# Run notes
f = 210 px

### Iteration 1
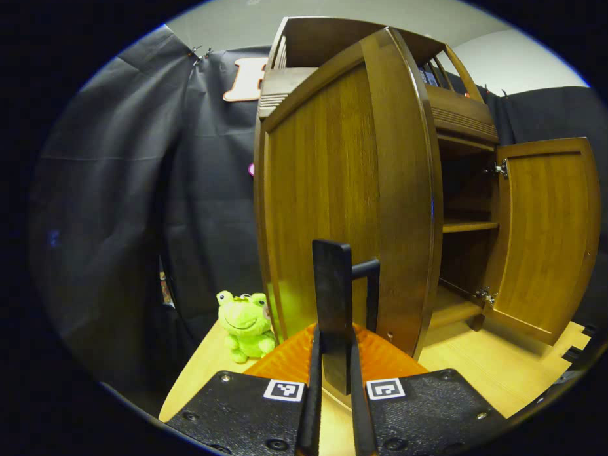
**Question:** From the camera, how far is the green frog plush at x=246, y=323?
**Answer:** 16.6 inches

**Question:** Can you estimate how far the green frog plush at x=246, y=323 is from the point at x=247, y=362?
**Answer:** 5.8 inches

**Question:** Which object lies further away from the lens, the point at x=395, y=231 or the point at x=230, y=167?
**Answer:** The point at x=230, y=167


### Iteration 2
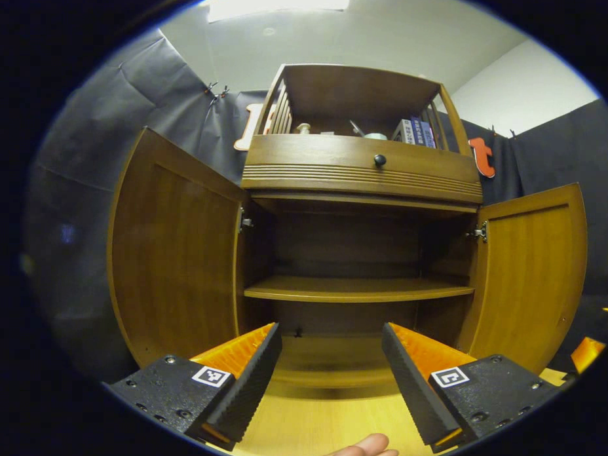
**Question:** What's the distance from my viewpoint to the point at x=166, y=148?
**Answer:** 6.9 inches

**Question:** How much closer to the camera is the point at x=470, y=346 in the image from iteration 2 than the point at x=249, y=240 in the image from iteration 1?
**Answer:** 15.7 inches

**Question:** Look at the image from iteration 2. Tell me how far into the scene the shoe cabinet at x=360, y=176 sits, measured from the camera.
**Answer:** 14.2 inches

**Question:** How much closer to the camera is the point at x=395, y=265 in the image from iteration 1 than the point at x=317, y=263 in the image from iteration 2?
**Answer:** 23.4 inches

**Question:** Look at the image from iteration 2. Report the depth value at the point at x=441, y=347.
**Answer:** 3.1 inches

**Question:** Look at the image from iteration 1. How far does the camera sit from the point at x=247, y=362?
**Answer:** 16.7 inches

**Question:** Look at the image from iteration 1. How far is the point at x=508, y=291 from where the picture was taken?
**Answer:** 11.2 inches

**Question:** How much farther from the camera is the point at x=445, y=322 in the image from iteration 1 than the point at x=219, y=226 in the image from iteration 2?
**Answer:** 3.3 inches

